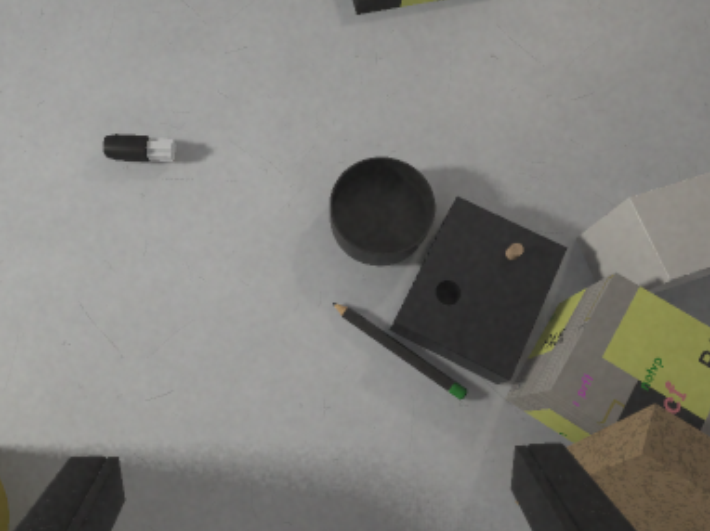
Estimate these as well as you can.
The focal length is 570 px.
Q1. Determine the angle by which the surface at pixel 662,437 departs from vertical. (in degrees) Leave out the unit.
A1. 71

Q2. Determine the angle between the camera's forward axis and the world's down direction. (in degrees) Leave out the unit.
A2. 17

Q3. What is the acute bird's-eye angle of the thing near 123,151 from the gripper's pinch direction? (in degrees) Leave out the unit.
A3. 5

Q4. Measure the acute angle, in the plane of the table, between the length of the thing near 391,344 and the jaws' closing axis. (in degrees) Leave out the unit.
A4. 37

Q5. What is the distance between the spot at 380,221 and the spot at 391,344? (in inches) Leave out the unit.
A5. 3

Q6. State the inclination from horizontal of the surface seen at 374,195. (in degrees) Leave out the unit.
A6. 0

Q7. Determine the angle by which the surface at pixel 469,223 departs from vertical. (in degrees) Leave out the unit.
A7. 90

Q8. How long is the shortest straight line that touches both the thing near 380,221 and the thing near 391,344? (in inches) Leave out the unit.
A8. 1

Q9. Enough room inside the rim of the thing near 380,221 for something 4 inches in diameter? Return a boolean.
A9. false

